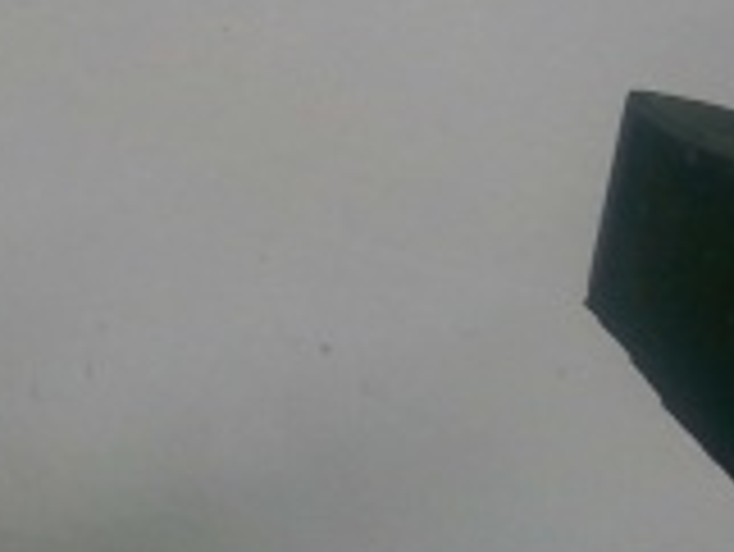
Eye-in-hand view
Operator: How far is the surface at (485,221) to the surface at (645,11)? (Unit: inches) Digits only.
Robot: 4.2
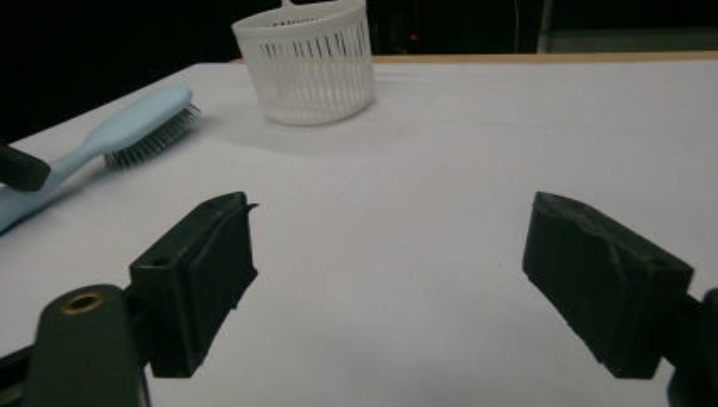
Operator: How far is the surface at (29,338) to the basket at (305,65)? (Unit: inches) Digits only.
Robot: 10.4
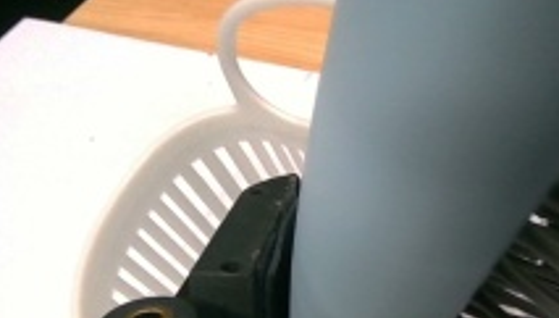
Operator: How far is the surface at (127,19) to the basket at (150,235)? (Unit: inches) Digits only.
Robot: 13.2
